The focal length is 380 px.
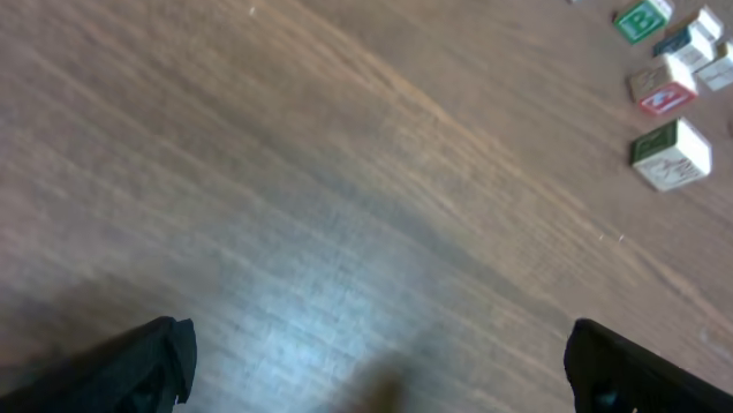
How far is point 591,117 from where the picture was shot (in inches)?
10.15

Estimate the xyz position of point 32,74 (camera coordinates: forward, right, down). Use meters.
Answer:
(0.115, -0.103, -0.041)

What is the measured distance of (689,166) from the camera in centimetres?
23.2

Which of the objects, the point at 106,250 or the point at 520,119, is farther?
the point at 520,119

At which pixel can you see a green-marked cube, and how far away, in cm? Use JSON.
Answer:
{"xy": [672, 155], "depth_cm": 23.2}

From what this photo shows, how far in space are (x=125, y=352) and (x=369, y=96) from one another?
0.452ft

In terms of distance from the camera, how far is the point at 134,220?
11.1cm

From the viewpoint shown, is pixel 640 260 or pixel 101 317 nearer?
pixel 101 317

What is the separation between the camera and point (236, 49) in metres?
0.153

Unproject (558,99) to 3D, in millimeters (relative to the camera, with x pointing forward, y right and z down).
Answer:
(248, 128, -71)

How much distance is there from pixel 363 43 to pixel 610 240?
17.4cm

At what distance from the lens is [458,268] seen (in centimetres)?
15.7

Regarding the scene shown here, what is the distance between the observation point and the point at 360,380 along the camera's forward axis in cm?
12.2

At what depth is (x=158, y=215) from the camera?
115 millimetres

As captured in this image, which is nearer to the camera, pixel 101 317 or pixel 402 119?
pixel 101 317

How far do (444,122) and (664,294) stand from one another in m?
0.163

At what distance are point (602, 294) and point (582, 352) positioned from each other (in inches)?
4.88

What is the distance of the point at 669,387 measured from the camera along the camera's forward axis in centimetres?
6.3
